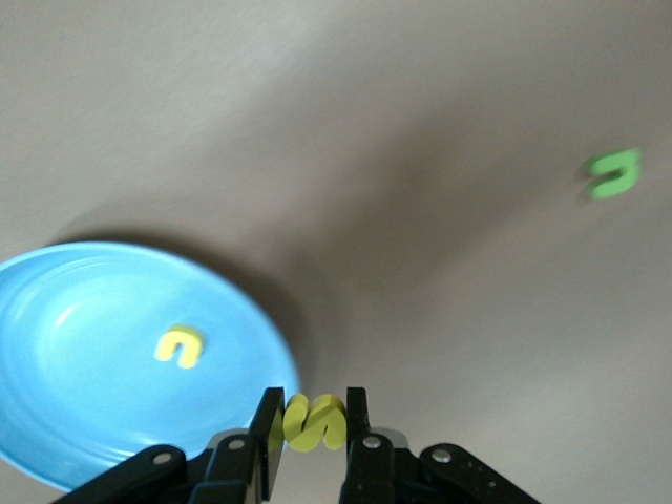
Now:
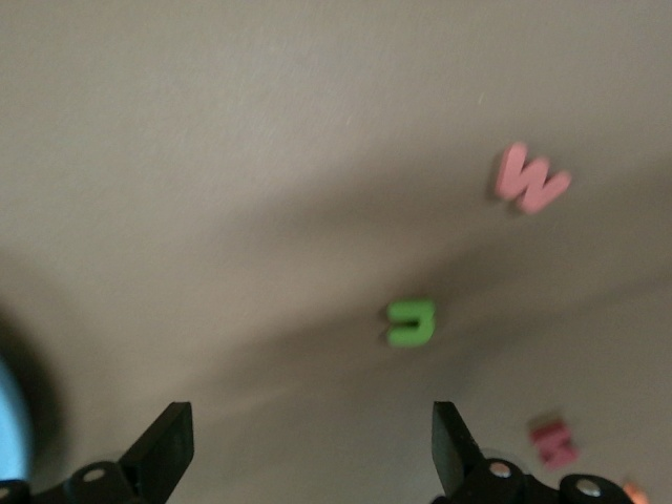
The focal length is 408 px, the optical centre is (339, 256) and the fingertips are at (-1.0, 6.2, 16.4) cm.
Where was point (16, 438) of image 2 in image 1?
[277, 346]
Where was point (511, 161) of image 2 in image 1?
out of view
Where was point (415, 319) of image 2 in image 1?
[618, 169]
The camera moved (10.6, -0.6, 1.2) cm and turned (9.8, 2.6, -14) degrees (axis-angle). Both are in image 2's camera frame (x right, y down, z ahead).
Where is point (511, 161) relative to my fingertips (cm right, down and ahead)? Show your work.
Match in image 1: out of view, so can't triangulate
Estimated depth ≈ 19.7 cm
Right of the camera = (x - centre x) · depth / focal length = (511 - 339) · 19.7 / 408 = 8.3 cm
Down from the camera = (y - centre y) · depth / focal length = (161 - 256) · 19.7 / 408 = -4.6 cm
Offset = (right, down, depth) - fingertips = (8.3, -4.6, 19.7) - (-1.0, 6.2, 16.4) = (9.3, -10.8, 3.3) cm
Between the fingers? no
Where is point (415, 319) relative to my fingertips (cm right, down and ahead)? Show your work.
Match in image 1: (618, 169)
Lens distortion: small
Corrected for the turn = (618, 169) rotated by (-9.8, -2.6, 14) degrees = (594, 306)
Shift in x = 594 - 415 = 179 px
Pixels from centre = 594 - 339 = 255 px
Depth = (focal length · move right - pixels from centre · move ahead) / shift = (408 · 10.6 - 255 · 1.2) / 179 = (4324.8 - 306) / 179 = 4018.8 / 179 = 22.5 cm
Right of the camera = (x - centre x) · depth / focal length = (415 - 339) · 22.5 / 408 = 4.2 cm
Down from the camera = (y - centre y) · depth / focal length = (319 - 256) · 22.5 / 408 = 3.5 cm
Offset = (right, down, depth) - fingertips = (4.2, 3.5, 22.5) - (-1.0, 6.2, 16.4) = (5.2, -2.7, 6.1) cm
Between the fingers? no
